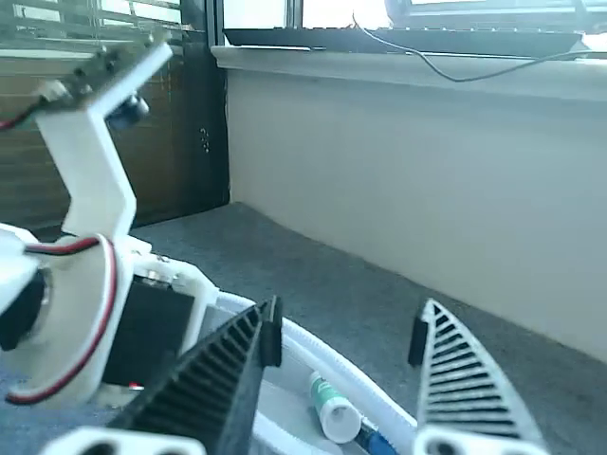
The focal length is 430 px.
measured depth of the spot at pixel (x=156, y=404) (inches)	3.3
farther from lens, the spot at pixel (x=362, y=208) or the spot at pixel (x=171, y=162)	spot at pixel (x=171, y=162)
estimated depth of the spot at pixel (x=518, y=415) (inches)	3.2
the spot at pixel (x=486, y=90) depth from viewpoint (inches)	16.1
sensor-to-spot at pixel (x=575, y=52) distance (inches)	13.9
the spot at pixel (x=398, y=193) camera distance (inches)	21.0
